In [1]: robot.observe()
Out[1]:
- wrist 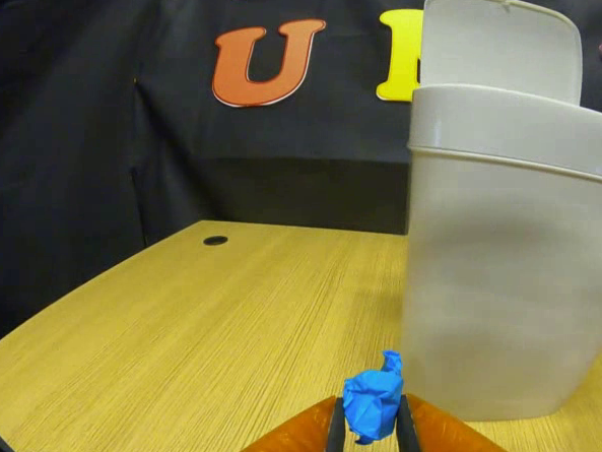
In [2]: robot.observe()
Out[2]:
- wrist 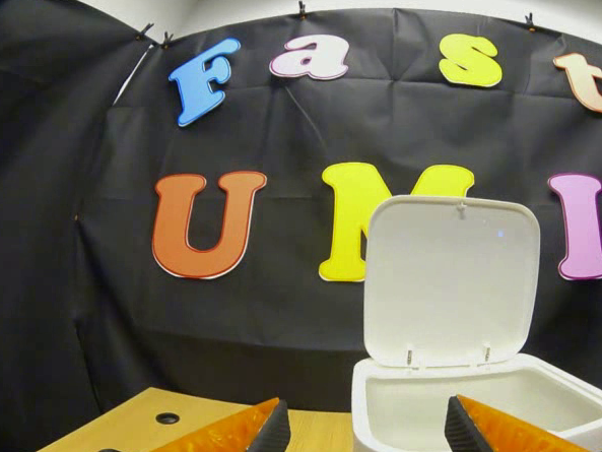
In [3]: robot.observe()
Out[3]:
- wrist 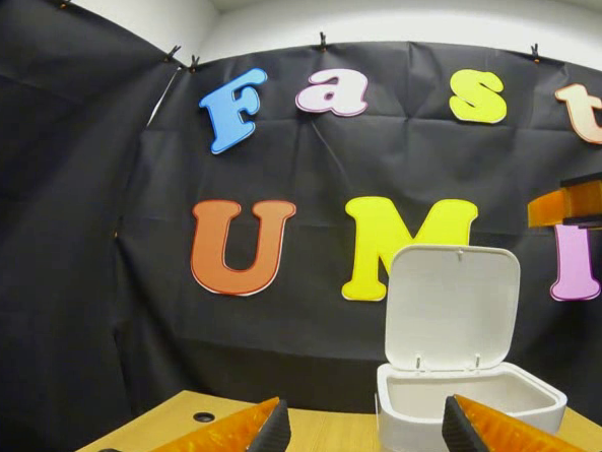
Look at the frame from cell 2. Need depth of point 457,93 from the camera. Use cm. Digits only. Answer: 70.6
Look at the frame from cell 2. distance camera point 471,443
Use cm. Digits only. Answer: 8.2
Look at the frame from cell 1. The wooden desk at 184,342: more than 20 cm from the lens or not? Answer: Yep.
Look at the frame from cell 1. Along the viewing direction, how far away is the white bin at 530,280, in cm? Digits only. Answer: 15.0
